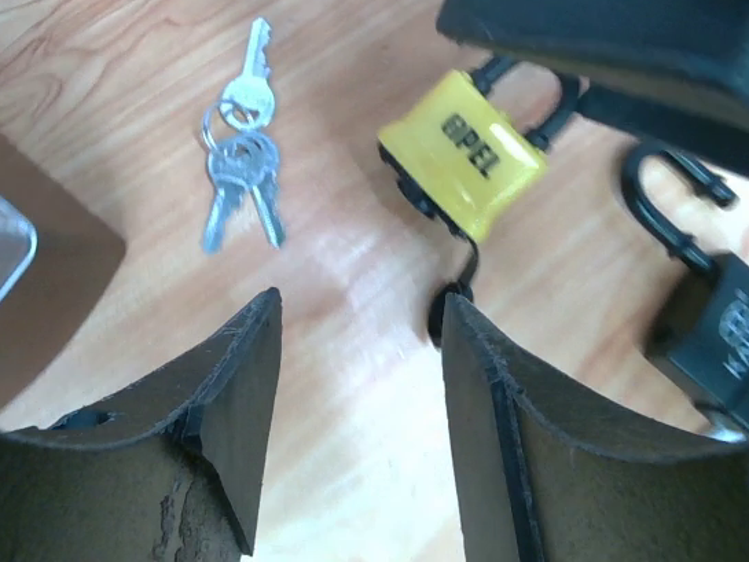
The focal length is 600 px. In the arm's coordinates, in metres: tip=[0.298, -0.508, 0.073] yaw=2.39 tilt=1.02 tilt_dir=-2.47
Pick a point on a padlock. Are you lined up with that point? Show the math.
Padlock: pixel (462, 158)
Going straight down, the gripper lands at: (321, 305)
Gap right in the image ≈ 0.039 m
Gap up in the image ≈ 0.047 m
Image right, in the arm's axes = (cos(yaw), sin(yaw)) = (cos(2.39), sin(2.39)) = (-0.731, 0.683)
Image up, in the arm's axes = (-sin(yaw), cos(yaw)) = (-0.683, -0.731)
Move = gap right × image right + gap up × image up = 0.039 × (-0.731, 0.683) + 0.047 × (-0.683, -0.731) = (-0.061, -0.008) m
New position = tip + move = (0.298, -0.508) + (-0.061, -0.008) = (0.237, -0.516) m
Length of the move = √((-0.061)² + (-0.008)²) = 0.062 m
Lined up (within 0.02 m)? 0.062 ≥ 0.02, so no
